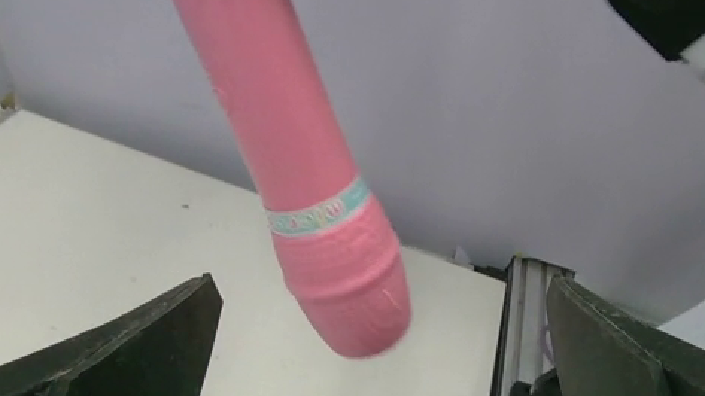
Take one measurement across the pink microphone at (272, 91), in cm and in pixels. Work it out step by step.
Real size: about 3.1 cm
Opposite edges: (225, 112), (318, 73)
Size in pixels = sqrt((318 - 225)^2 + (112 - 73)^2) = 101 px
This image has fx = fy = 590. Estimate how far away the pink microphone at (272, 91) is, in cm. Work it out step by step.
Depth = focal length * real size / size in pixels = 590 * 3.1 / 101 = 18.1 cm
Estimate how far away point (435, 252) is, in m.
0.852
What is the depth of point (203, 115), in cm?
77.5
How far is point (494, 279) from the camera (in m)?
0.797
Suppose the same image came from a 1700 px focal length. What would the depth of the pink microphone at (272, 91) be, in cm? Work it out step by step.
Depth = focal length * real size / size in pixels = 1700 * 3.1 / 101 = 52.2 cm
